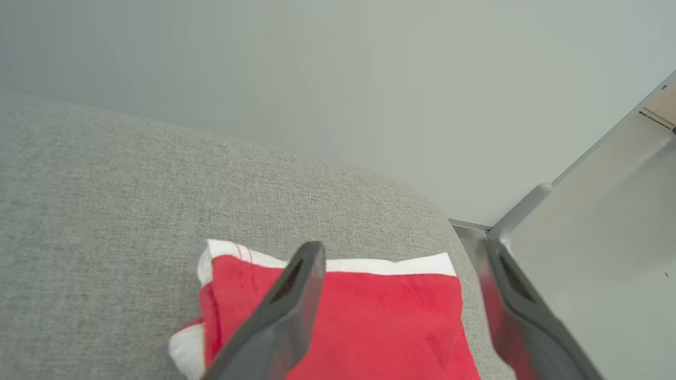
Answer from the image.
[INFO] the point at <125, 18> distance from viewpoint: 476 millimetres
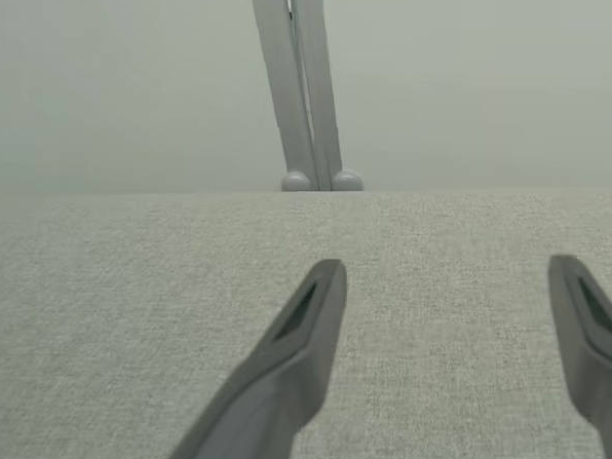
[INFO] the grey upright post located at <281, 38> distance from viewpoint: 624 millimetres
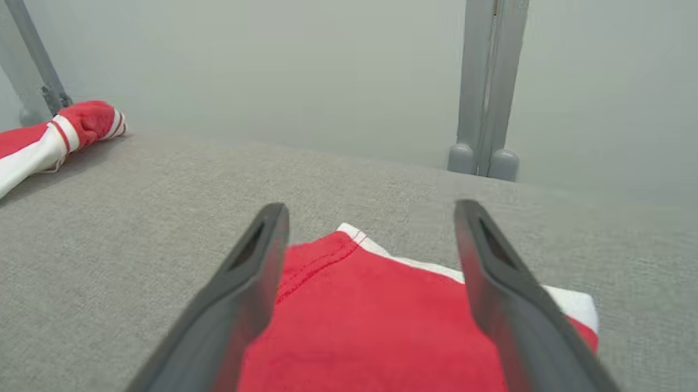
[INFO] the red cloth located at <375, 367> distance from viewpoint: 163 millimetres
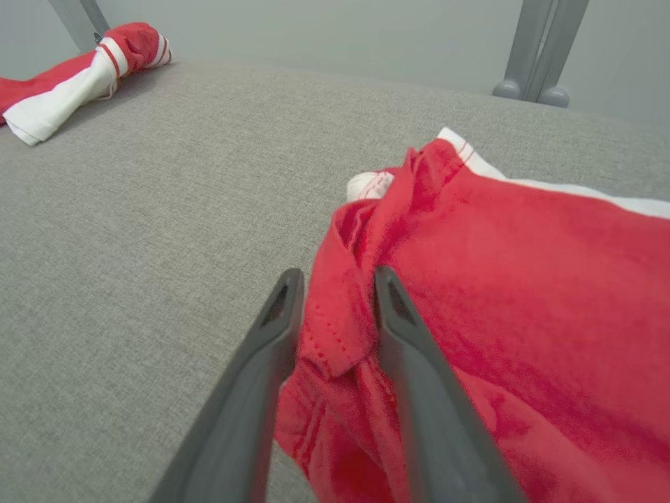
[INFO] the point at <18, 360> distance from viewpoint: 174 millimetres
